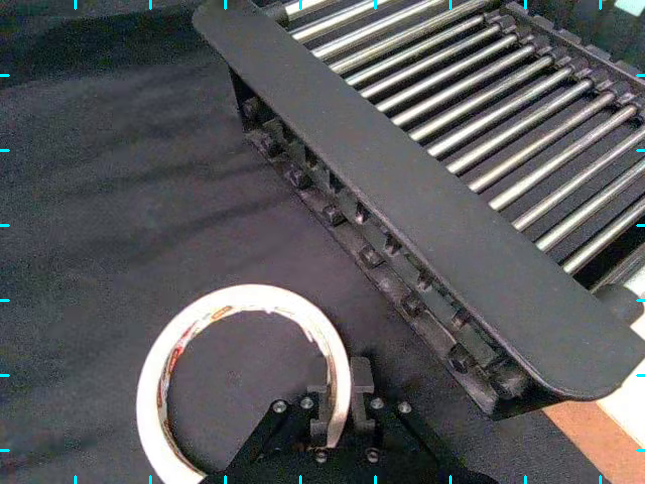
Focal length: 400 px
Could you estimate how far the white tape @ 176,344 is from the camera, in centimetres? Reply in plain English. 18.4 centimeters or so.
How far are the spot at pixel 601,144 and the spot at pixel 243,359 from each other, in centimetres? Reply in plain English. About 25.3 centimeters.
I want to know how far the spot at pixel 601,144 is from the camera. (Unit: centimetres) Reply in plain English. The spot at pixel 601,144 sits about 25.1 centimeters away.
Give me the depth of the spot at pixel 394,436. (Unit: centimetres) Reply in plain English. Looks like 14.2 centimeters.
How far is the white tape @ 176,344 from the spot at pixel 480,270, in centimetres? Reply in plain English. About 14.0 centimeters.
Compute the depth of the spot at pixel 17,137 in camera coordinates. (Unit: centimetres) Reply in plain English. About 26.7 centimeters from the camera.
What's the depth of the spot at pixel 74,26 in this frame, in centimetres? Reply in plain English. 33.5 centimeters, roughly.
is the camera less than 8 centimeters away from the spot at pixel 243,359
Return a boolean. False
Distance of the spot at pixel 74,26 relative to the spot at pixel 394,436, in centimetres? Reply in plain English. I get 40.0 centimeters.
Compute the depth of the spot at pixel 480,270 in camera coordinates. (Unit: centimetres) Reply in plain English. Around 11.1 centimeters.
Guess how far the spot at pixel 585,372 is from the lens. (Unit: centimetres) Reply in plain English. Its depth is about 9.6 centimeters.
